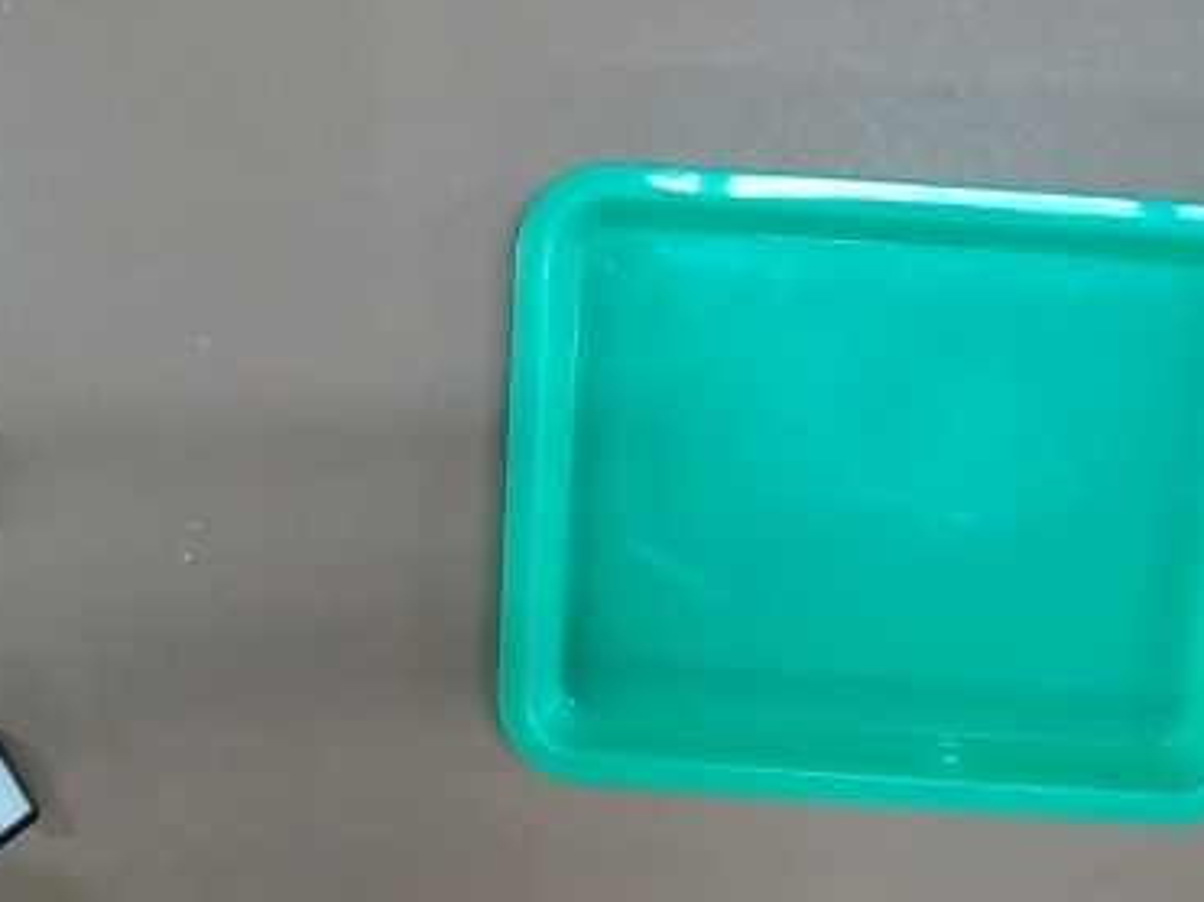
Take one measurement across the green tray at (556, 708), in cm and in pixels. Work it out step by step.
Physical span ≈ 26.1 cm
Edges: (893, 803), (934, 188)
Apparent span = √((934 - 893)² + (803 - 188)²) = 616 px
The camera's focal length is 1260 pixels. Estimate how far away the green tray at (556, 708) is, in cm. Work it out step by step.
Depth = focal length · physical span / apparent span = 1260 · 26.1 / 616 = 53.4 cm
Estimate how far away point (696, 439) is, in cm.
54.8
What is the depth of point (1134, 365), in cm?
53.4
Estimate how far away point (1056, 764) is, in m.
0.556
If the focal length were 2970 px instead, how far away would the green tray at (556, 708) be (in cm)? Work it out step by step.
Depth = focal length · physical span / apparent span = 2970 · 26.1 / 616 = 125.8 cm
